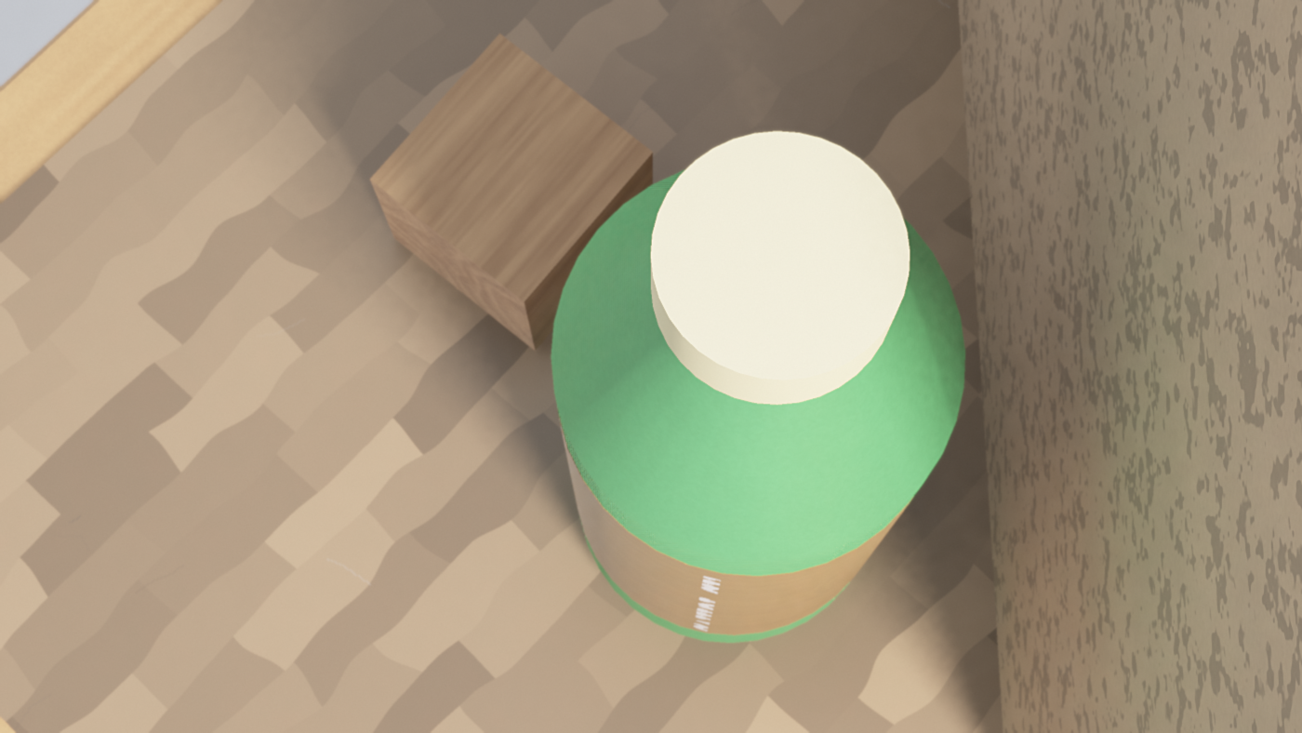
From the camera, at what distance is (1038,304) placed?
34.0 cm

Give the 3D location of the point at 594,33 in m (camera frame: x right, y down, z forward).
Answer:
(-0.011, -0.068, 0.414)

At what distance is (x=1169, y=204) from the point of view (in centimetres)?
25.5

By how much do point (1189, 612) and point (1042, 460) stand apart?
0.299 ft

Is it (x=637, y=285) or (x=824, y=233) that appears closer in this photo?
(x=824, y=233)

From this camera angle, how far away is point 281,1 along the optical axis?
1.365 feet

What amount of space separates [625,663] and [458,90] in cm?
11.1

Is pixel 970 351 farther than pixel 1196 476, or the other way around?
pixel 970 351

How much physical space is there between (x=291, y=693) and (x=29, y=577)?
55 mm

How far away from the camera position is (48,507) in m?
0.392

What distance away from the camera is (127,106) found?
0.411m

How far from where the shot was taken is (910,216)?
405 millimetres

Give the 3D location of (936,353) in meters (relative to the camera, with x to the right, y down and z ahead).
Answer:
(0.038, -0.002, 0.272)

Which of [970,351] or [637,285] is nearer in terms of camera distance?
[637,285]

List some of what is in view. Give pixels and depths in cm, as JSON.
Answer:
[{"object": "block", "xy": [510, 186], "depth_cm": 36.8}]

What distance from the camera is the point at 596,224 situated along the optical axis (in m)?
0.371

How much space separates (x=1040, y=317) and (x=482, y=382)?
0.376 ft

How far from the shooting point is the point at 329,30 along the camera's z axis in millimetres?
414
